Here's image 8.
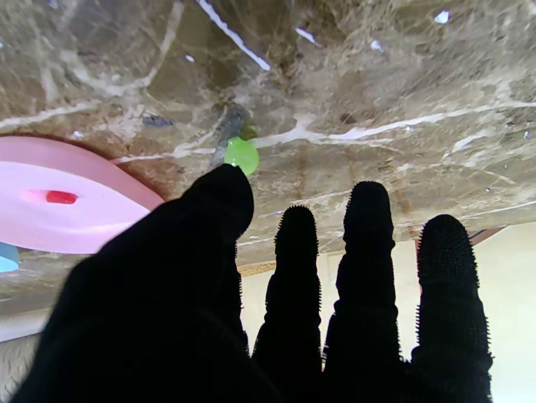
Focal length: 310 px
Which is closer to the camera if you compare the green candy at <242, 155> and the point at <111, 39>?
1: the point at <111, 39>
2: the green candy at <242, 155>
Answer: 1
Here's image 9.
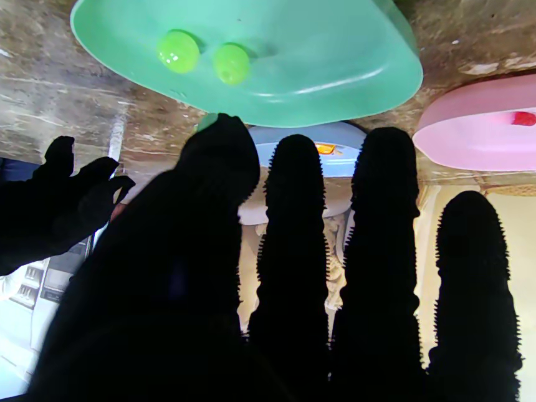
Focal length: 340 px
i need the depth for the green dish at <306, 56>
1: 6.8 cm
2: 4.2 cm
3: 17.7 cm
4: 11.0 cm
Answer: 3
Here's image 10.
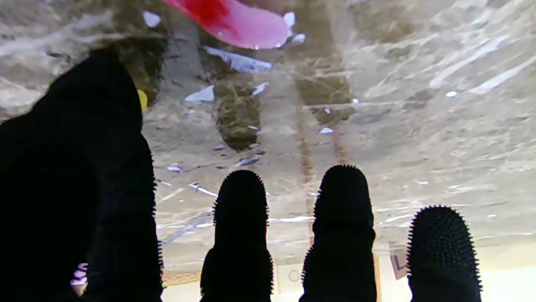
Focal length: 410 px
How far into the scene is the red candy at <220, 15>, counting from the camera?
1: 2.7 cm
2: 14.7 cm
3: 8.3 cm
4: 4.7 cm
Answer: 3
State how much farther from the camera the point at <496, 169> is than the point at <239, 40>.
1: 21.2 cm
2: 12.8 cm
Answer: 2
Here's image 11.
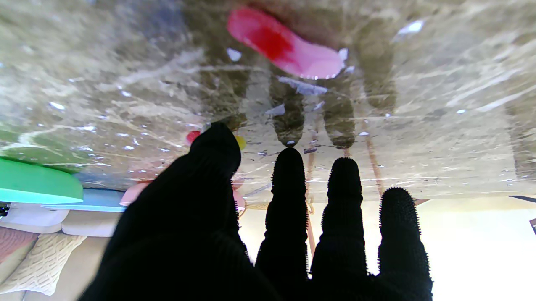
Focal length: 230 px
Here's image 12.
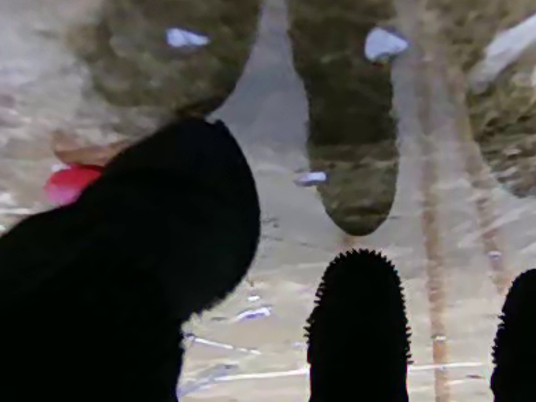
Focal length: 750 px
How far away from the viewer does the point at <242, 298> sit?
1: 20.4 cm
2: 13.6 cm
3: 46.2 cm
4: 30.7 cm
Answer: 1
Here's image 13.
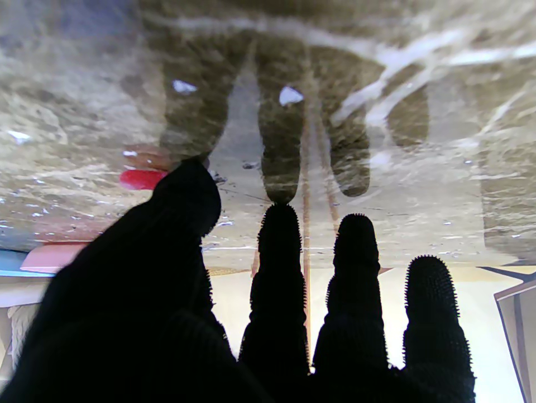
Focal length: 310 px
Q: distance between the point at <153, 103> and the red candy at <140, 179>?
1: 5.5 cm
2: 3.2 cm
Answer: 1
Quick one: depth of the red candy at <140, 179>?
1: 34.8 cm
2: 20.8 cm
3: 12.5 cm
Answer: 3
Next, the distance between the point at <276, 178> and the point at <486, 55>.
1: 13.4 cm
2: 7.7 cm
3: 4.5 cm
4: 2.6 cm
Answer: 2
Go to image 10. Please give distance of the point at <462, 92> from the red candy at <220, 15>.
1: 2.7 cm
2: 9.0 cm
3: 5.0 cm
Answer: 2
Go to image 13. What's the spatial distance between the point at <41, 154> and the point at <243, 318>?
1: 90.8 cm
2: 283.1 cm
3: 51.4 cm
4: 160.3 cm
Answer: 3
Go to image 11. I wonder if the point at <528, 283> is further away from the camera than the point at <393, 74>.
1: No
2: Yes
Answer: 2
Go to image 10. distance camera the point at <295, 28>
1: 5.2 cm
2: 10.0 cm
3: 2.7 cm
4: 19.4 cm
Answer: 2
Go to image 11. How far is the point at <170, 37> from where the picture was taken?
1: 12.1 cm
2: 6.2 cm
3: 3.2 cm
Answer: 2
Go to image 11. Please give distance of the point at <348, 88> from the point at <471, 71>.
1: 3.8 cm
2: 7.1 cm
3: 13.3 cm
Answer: 1
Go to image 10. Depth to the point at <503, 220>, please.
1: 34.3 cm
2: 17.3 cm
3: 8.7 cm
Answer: 1
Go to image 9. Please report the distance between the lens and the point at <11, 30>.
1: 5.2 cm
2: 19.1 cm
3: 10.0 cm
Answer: 2
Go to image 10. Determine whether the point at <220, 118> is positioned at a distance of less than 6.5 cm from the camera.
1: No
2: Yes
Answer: 1
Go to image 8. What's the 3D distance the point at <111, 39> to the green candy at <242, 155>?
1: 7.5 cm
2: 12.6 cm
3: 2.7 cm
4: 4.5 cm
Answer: 1
